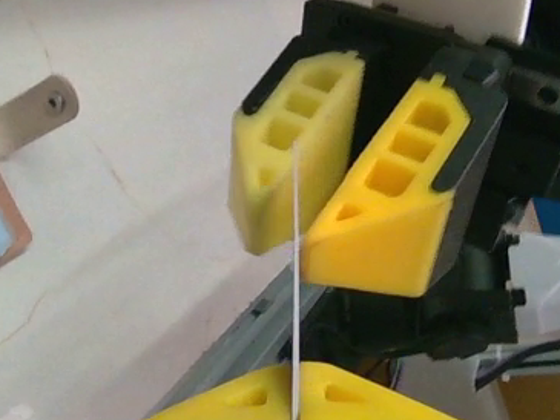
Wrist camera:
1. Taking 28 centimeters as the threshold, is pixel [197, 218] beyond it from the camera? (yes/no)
Yes.
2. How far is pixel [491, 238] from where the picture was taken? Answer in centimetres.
20.5 centimeters.
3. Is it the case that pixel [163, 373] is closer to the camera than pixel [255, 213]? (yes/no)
No.
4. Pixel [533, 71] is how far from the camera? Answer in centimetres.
18.3 centimeters.
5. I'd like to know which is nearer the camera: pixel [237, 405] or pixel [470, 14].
Pixel [237, 405].
